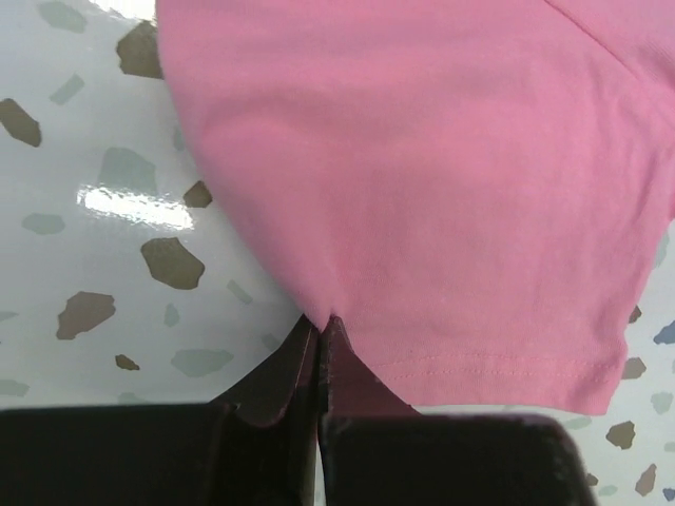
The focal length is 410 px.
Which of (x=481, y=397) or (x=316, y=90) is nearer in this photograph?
(x=316, y=90)

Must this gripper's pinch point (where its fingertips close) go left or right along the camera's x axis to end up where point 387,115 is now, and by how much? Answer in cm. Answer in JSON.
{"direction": "right", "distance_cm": 2.2}

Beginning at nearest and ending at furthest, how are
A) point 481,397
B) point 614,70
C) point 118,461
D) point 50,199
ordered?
point 118,461
point 50,199
point 614,70
point 481,397

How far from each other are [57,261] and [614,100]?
0.649ft

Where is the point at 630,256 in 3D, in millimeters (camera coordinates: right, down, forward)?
(117, 0, 166)

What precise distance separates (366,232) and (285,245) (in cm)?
2.9

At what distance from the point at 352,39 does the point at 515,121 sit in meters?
0.06

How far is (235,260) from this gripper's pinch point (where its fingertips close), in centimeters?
3.8

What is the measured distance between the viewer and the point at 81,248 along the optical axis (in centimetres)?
12.9

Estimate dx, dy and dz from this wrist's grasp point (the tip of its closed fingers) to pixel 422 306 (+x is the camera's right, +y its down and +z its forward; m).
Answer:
(0.037, -0.006, 0.006)

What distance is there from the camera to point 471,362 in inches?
6.57

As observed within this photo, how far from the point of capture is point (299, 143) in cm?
13.1

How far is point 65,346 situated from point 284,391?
99mm

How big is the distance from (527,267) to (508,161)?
0.138 ft

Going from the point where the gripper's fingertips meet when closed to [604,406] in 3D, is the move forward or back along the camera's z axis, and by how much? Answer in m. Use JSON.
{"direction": "forward", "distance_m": 0.035}

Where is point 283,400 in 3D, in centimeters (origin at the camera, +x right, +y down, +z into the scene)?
(-1.1, 2.7, 7.7)

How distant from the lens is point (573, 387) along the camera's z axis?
0.18m

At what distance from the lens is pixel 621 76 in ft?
0.47

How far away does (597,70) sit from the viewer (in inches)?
5.62

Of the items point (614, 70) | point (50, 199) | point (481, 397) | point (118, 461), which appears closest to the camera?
point (118, 461)

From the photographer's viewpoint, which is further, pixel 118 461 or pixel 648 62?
pixel 648 62

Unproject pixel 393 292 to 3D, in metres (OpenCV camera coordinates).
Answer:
(0.018, 0.013, 0.151)

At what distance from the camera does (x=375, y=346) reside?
0.16 meters

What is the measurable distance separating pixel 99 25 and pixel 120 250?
6.5 cm

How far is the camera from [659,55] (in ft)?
0.47

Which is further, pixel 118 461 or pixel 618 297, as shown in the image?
pixel 618 297

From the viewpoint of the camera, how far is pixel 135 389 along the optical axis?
0.479ft
